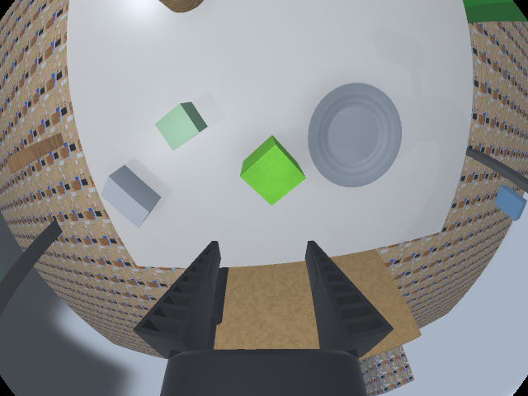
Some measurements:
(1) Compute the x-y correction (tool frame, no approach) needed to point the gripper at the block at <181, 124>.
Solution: Jog 9.2 cm to the left and 8.0 cm up.
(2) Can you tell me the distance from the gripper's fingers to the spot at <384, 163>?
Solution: 22.9 cm away.
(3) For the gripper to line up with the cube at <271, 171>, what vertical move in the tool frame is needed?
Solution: Go 2.5 cm up.
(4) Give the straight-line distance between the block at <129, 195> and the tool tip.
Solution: 21.5 cm away.
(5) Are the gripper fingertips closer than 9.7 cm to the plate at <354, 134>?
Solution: Nope.
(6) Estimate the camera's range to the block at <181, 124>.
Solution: 19.9 cm or so.
